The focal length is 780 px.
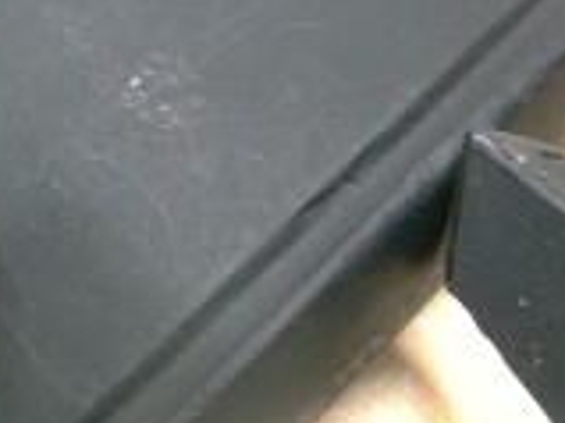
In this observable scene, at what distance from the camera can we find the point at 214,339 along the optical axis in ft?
0.30

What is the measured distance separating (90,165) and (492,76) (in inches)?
2.04

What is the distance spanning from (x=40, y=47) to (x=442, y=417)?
8.5 cm

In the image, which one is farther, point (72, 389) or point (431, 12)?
point (431, 12)

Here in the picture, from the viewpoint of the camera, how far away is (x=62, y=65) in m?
0.11

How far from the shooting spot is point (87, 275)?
0.298 ft

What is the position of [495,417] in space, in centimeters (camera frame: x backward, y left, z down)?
(-13.1, -3.2, 3.1)

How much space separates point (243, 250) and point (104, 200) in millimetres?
18

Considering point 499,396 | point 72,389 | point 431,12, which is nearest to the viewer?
point 72,389

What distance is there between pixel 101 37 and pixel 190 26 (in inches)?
0.54

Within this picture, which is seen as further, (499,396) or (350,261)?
(499,396)

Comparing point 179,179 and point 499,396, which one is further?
point 499,396

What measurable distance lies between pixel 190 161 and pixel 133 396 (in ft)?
0.10

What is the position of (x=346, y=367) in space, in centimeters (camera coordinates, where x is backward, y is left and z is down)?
(-10.6, -0.8, 2.0)

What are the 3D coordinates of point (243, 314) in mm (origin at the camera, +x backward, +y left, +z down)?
(-102, 5, 13)

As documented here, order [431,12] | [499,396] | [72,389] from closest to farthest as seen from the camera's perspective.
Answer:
[72,389], [431,12], [499,396]

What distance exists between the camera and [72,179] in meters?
0.10

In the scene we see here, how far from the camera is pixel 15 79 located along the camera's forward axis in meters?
0.11

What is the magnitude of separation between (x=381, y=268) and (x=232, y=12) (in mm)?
42

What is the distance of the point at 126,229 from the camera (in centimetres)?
9.3

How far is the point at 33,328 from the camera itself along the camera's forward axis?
8.8cm

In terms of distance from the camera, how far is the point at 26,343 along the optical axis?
87mm

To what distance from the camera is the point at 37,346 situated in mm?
87
